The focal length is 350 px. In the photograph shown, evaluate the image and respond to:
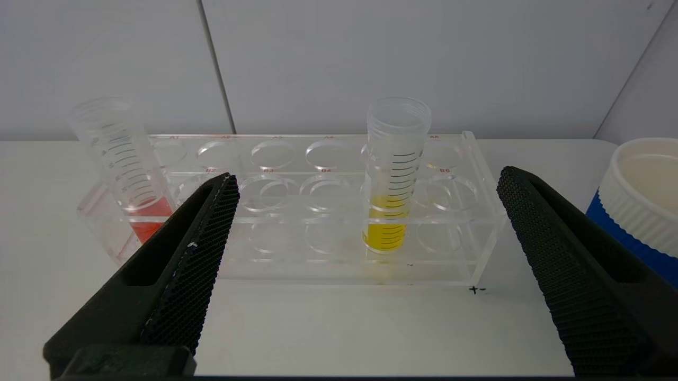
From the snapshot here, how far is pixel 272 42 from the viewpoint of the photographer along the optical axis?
0.308 metres

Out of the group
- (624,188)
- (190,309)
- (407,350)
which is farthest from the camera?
(407,350)

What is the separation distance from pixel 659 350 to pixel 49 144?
0.484 metres

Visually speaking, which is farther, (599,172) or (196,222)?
(599,172)

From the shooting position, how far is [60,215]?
28.8 cm

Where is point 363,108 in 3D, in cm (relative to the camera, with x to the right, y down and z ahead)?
(2.2, -8.9, 35.4)

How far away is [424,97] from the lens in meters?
0.345

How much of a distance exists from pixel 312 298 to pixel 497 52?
27.2cm

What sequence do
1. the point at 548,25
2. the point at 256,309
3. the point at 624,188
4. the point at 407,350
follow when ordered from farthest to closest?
the point at 548,25, the point at 256,309, the point at 407,350, the point at 624,188

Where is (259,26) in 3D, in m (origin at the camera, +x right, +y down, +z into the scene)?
(-0.072, -0.147, 0.299)

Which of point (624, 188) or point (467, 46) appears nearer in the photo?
point (624, 188)

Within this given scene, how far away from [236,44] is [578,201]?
0.329m

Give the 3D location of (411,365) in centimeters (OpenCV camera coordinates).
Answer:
(4.0, 9.8, 19.8)

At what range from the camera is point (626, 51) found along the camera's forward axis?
0.314m

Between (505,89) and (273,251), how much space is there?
0.273m

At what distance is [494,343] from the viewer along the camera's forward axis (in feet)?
0.676

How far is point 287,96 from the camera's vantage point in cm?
34.5

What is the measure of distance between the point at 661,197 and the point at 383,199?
0.515 feet

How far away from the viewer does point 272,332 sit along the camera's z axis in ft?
0.699

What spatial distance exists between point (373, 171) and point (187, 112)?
26.1 cm

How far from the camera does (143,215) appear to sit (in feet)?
0.682

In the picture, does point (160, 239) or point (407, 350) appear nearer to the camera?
point (160, 239)

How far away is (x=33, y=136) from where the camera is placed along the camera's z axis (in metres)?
0.375
